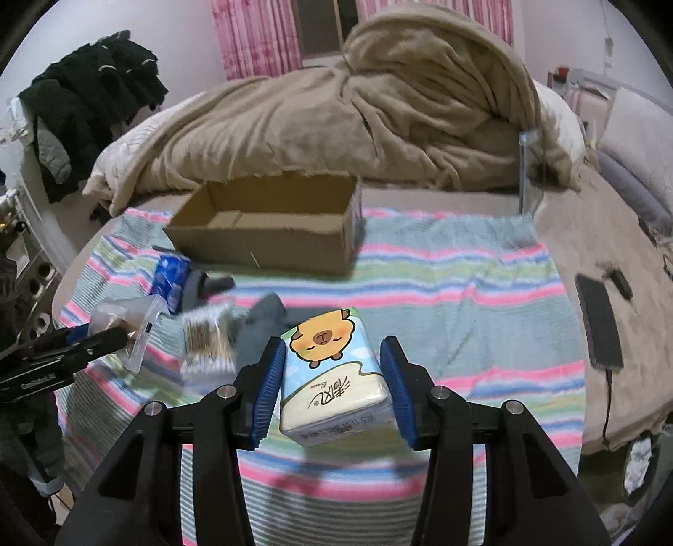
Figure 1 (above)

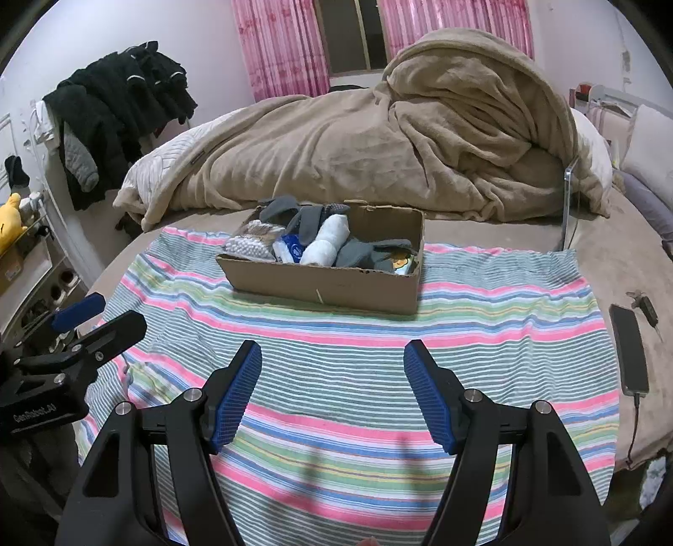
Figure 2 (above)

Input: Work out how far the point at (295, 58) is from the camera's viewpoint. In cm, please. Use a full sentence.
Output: The point at (295, 58) appears at a camera distance of 200.9 cm.
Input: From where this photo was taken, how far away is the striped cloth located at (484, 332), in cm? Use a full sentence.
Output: The range from the camera to the striped cloth located at (484, 332) is 23.5 cm.
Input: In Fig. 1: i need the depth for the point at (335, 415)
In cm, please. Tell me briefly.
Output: The point at (335, 415) sits 8.3 cm from the camera.
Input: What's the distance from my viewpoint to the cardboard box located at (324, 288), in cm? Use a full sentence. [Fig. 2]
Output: The estimated depth of the cardboard box located at (324, 288) from the camera is 28.8 cm.
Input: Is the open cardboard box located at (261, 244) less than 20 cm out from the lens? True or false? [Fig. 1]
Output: False.
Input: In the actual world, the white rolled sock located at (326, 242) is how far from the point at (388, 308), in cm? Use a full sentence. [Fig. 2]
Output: The distance from the white rolled sock located at (326, 242) to the point at (388, 308) is 10.2 cm.
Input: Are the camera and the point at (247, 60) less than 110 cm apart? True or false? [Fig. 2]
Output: False.
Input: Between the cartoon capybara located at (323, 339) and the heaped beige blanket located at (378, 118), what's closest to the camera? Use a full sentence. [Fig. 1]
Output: Between the heaped beige blanket located at (378, 118) and the cartoon capybara located at (323, 339), the nearer to the camera turns out to be the cartoon capybara.
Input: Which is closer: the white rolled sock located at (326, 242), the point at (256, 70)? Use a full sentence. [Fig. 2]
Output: Comparing the white rolled sock located at (326, 242) and the point at (256, 70), the smaller distance from the camera belongs to the white rolled sock located at (326, 242).
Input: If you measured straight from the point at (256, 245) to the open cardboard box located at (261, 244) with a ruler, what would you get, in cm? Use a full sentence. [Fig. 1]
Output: The point at (256, 245) and the open cardboard box located at (261, 244) are 0.8 cm apart.
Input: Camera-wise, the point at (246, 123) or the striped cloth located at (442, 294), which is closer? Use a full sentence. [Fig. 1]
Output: Of the point at (246, 123) and the striped cloth located at (442, 294), the lower depth value goes to the striped cloth located at (442, 294).
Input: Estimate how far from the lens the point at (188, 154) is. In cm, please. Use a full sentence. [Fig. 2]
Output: Seen from the camera, the point at (188, 154) lies at a depth of 56.3 cm.
